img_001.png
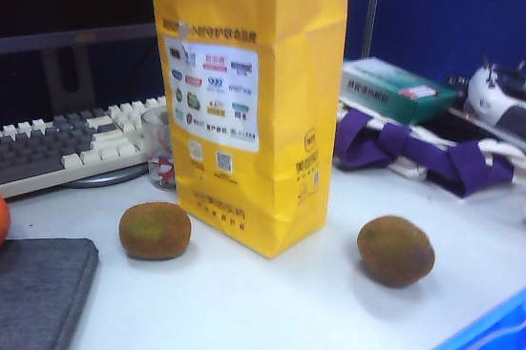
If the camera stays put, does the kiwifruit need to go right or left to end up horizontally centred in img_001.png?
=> right
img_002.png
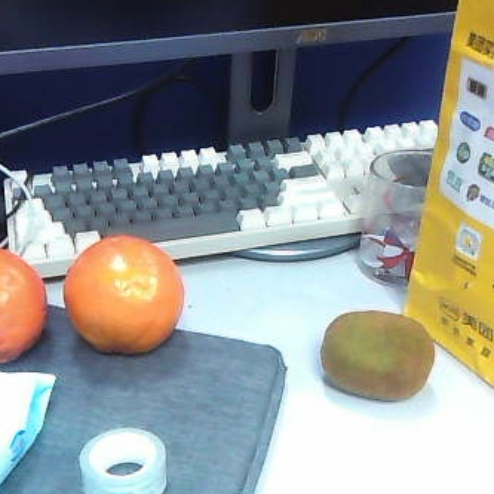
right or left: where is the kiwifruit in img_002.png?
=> right
